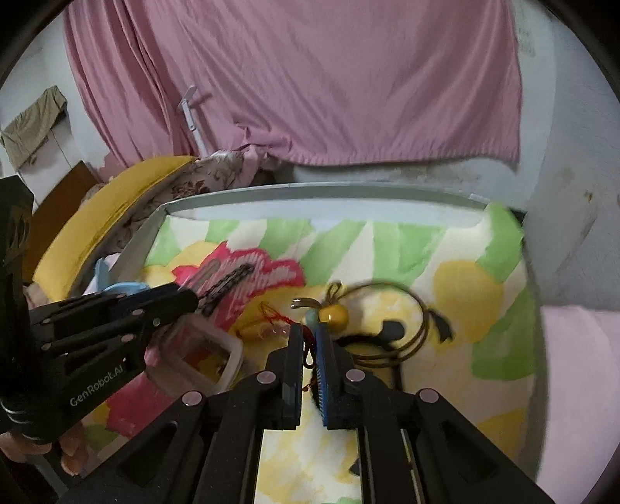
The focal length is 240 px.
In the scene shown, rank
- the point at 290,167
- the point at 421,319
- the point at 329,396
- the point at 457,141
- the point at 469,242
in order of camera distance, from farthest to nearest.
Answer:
the point at 290,167, the point at 457,141, the point at 469,242, the point at 421,319, the point at 329,396

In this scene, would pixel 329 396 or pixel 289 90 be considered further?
pixel 289 90

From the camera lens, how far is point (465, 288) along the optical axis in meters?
0.138

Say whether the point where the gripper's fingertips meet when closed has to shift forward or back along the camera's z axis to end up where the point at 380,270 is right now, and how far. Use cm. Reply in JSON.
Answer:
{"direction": "forward", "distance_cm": 3.6}

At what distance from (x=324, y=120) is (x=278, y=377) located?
107.3cm

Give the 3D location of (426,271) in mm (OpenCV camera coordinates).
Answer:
(85, 1, 156)

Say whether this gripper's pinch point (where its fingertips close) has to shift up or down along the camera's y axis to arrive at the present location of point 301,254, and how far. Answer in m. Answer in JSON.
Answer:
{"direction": "up", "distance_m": 0.049}

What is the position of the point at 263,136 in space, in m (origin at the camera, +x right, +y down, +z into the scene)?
(-0.207, -0.639, 1.002)

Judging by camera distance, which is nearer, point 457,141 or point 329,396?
point 329,396

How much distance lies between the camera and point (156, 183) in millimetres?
575

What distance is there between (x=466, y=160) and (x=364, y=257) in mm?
1056

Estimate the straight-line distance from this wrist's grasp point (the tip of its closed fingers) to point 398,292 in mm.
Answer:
67

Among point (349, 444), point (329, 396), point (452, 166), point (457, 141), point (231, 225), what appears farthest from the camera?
point (452, 166)

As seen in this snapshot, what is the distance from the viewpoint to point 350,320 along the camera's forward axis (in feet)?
0.479

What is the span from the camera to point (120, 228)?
498 mm

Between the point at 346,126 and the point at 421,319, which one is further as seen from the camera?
the point at 346,126

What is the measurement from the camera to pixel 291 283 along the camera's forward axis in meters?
0.174

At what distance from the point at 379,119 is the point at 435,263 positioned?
36.59 inches

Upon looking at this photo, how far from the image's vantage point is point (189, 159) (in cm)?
68.0

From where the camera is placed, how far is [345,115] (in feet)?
2.782

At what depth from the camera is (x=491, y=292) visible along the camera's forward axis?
12.6 cm

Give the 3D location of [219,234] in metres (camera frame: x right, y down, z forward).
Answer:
(-0.089, -0.036, 0.231)

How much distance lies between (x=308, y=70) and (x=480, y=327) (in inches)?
40.52

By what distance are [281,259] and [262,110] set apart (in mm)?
1036

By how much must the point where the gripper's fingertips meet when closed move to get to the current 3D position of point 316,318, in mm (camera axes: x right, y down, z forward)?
(5, -8, 10)

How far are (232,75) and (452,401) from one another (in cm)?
121.9

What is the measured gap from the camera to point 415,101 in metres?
0.688
